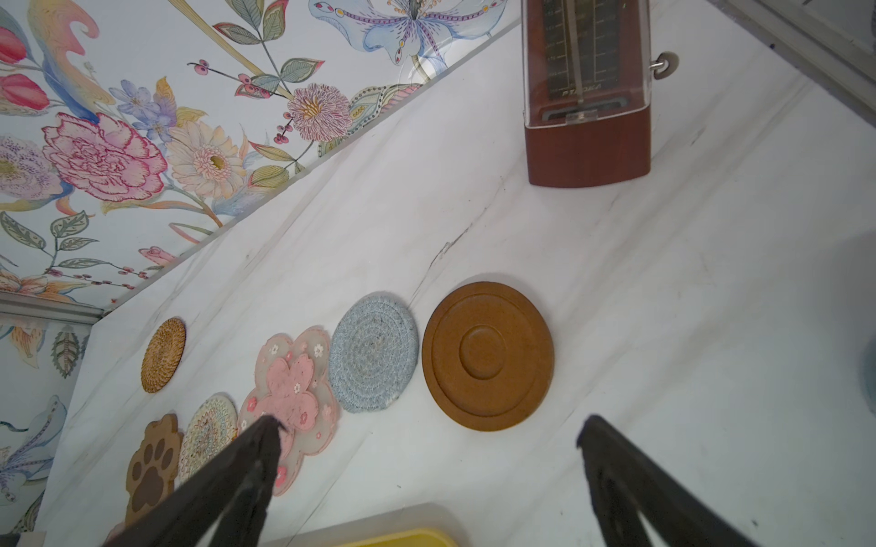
1. If the end effector should aim straight at the brown metronome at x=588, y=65, what in-plane move is needed (meters)?
That's 0.105 m right and 0.103 m up.
2. What's the approach-axis offset to the brown disc at x=488, y=344 from the fingertips (meters)?
I'd say 0.132 m.
3. How far forward of the tool tip is the brown metronome, along the tool axis (meters)?
About 0.160 m along the axis.
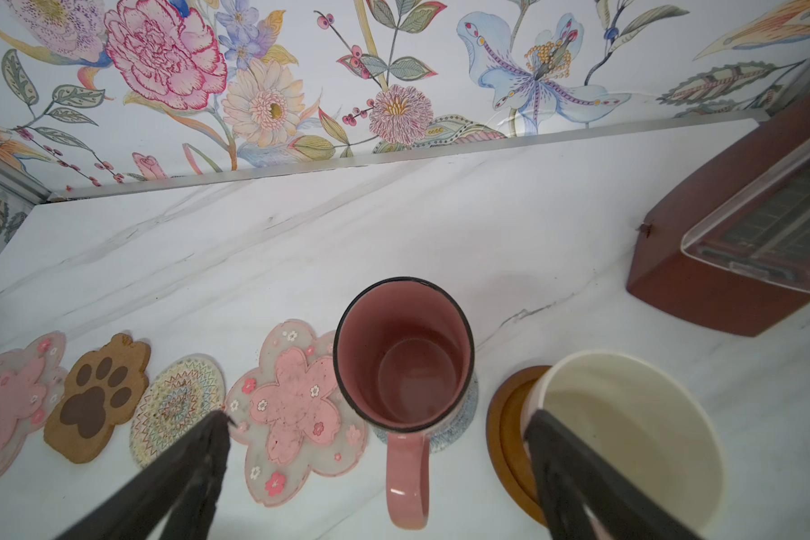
4. What's the approach-axis offset to the white mug at x=624, y=407 from the fingertips (meters)?
I'd say 0.070 m.
5. How far forward of the tool tip is the pink mug at x=414, y=401, along the tool axis (meters)?
About 0.125 m along the axis.
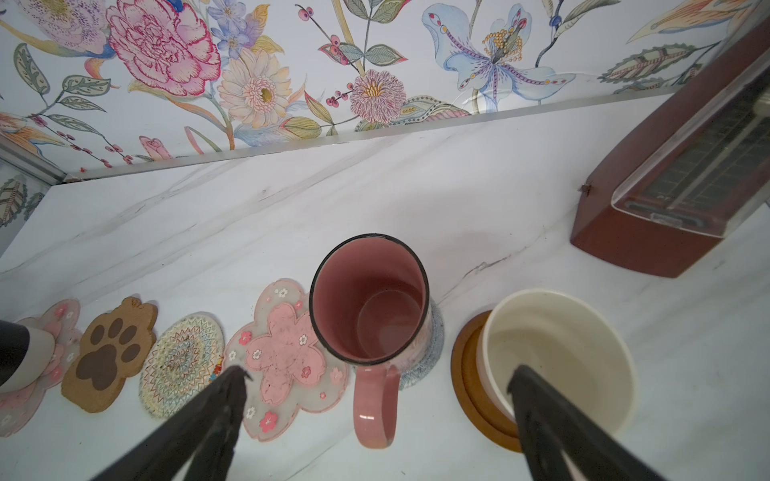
6. What's the approach-axis offset to the pink mug from the fingertips (meters)?
I'd say 0.140 m.
7. How far forward of the tool tip is the white cup at x=544, y=331, along the tool axis (meters)?
About 0.096 m along the axis.
